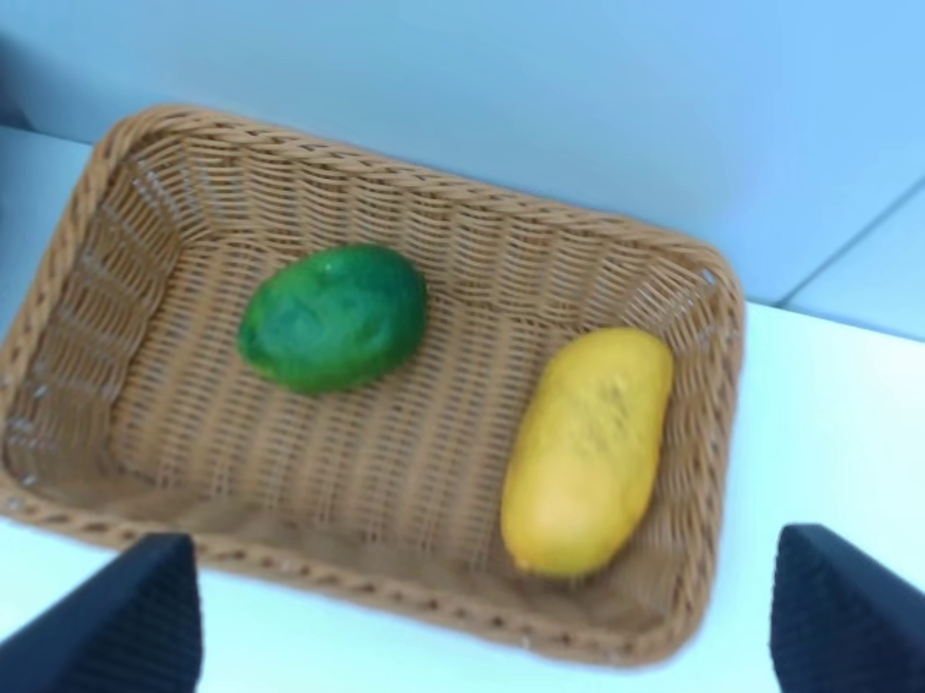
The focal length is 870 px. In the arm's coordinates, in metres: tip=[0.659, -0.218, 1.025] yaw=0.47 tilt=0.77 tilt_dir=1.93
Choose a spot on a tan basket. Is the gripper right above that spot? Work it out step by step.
Tan basket: at (357, 497)
Going straight down, the gripper lands at: (400, 655)
Error right in the picture ≈ -0.021 m
Error up in the picture ≈ 0.068 m
Picture right, in the arm's axes = (cos(yaw), sin(yaw)) = (cos(0.47), sin(0.47)) = (0.892, 0.453)
Picture up, in the arm's axes = (-sin(yaw), cos(yaw)) = (-0.453, 0.892)
Move = error right × picture right + error up × picture up = -0.021 × (0.892, 0.453) + 0.068 × (-0.453, 0.892) = (-0.050, 0.051) m
Goal = tip + move = (0.659, -0.218) + (-0.050, 0.051) = (0.609, -0.167) m
Length of the move = √((-0.050)² + 0.051²) = 0.071 m
Lined up (within 0.02 m)? 0.071 ≥ 0.02, so no
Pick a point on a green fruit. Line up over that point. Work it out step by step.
Green fruit: at (338, 318)
Going straight down, the gripper lands at: (400, 655)
Error right in the picture ≈ -0.032 m
Error up in the picture ≈ 0.133 m
Picture right, in the arm's axes = (cos(yaw), sin(yaw)) = (cos(0.47), sin(0.47)) = (0.892, 0.453)
Picture up, in the arm's axes = (-sin(yaw), cos(yaw)) = (-0.453, 0.892)
Move = error right × picture right + error up × picture up = -0.032 × (0.892, 0.453) + 0.133 × (-0.453, 0.892) = (-0.089, 0.104) m
Goal = tip + move = (0.659, -0.218) + (-0.089, 0.104) = (0.570, -0.114) m
Length of the move = √((-0.089)² + 0.104²) = 0.137 m
Lined up before moving (within 0.02 m)? 0.137 ≥ 0.02, so no
